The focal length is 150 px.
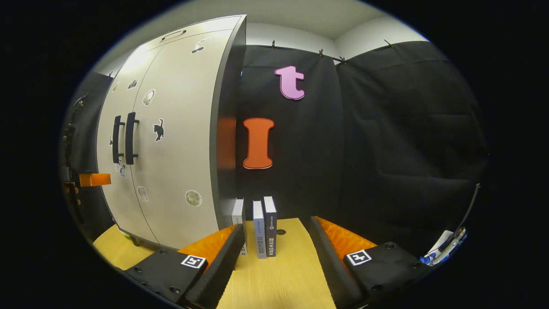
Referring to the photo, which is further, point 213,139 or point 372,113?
point 372,113

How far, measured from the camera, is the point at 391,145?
1.927 feet

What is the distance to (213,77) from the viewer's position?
0.945 ft

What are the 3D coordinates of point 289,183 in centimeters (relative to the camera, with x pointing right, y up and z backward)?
(8.9, -19.3, -83.8)

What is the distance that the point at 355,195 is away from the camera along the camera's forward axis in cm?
76.3

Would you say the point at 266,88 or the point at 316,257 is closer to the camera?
the point at 316,257

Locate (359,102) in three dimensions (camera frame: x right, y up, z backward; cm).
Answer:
(53.9, 38.4, -75.2)

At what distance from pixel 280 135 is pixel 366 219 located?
0.775 meters

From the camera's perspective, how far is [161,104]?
10.39 inches

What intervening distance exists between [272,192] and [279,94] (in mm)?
667

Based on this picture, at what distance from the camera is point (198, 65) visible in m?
0.275

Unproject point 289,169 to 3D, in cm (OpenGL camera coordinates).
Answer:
(8.7, -10.1, -83.4)

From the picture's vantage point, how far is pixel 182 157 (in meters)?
0.289

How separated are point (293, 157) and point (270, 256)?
23.88 inches

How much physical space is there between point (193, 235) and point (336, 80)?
120.6cm

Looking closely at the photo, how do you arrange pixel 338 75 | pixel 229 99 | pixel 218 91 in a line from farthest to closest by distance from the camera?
pixel 338 75 > pixel 229 99 > pixel 218 91

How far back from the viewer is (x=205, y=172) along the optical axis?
0.304 m

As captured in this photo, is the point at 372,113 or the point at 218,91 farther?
the point at 372,113

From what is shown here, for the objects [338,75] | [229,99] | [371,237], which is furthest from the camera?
[338,75]

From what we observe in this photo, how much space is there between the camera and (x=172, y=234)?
0.956ft

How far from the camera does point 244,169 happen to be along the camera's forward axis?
0.803 meters

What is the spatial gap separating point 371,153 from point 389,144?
12.6 centimetres

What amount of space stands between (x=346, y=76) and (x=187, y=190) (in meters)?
1.154
